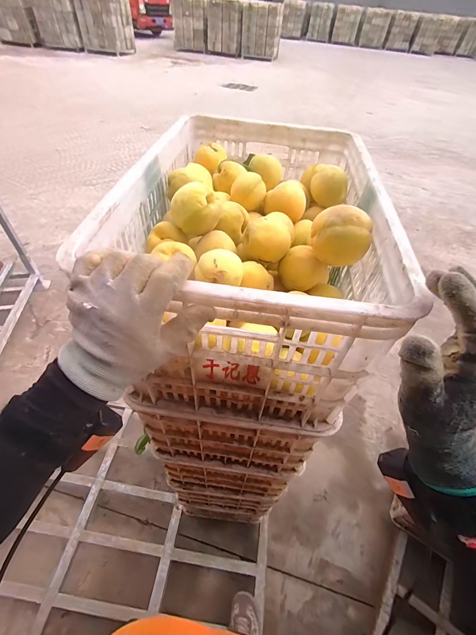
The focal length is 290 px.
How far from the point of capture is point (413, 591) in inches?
45.85

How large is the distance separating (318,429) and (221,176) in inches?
19.21

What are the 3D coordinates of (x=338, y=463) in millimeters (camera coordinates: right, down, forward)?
(523, 761, 1528)

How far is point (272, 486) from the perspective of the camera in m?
0.746

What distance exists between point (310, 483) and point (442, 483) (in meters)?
1.481

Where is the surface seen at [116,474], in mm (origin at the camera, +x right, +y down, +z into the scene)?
(-575, 742, 1387)

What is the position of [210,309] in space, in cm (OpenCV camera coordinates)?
(-2.5, -0.7, 26.9)

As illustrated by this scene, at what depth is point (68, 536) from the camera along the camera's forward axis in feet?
3.969

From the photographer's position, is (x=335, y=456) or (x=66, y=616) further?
(x=335, y=456)

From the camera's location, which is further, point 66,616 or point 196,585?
point 196,585

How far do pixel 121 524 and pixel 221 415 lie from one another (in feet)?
3.963

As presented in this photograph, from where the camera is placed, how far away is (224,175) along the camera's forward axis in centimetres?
56.9

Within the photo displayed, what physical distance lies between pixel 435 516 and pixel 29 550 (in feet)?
5.065

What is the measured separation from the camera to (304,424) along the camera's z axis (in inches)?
17.61

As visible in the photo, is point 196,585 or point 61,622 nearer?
point 61,622

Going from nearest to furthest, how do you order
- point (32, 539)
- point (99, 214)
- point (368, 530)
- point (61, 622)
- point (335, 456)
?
point (99, 214)
point (61, 622)
point (32, 539)
point (368, 530)
point (335, 456)

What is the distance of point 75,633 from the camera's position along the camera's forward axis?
3.327ft

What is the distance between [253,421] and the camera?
455mm

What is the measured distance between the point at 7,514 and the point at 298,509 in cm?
151.2

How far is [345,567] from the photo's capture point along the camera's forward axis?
130.8 cm

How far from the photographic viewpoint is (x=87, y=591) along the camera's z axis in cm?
108.1

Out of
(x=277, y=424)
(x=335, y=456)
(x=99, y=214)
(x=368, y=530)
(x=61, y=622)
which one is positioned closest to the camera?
(x=99, y=214)

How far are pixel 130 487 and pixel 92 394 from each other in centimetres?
131.5
